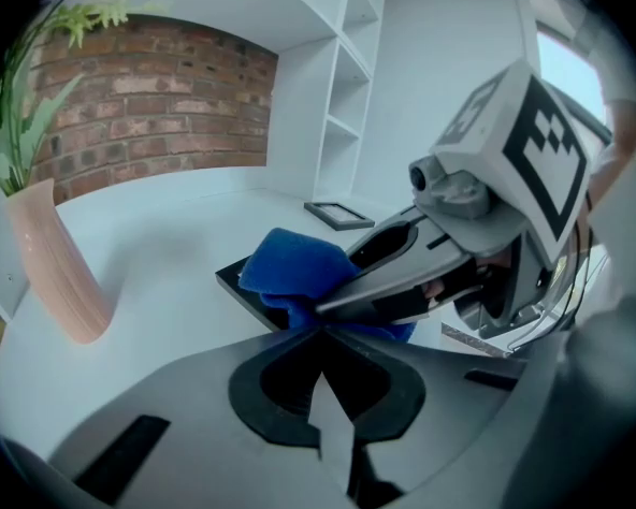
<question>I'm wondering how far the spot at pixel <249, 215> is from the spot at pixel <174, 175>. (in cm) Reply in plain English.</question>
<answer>The vector from the spot at pixel <174, 175> to the spot at pixel <249, 215> has a length of 25.6 cm.</answer>
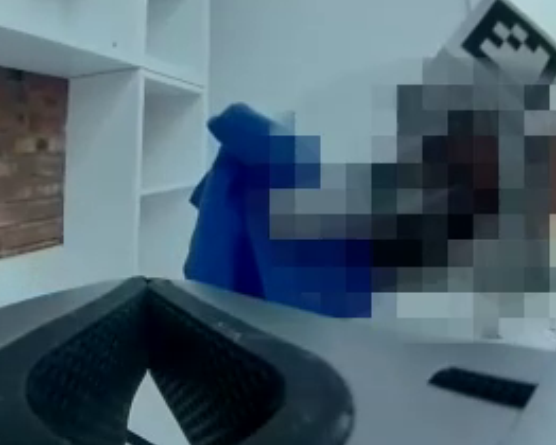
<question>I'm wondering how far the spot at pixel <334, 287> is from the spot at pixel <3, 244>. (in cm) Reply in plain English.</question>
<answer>The vector from the spot at pixel <3, 244> to the spot at pixel <334, 287> has a length of 74.4 cm.</answer>
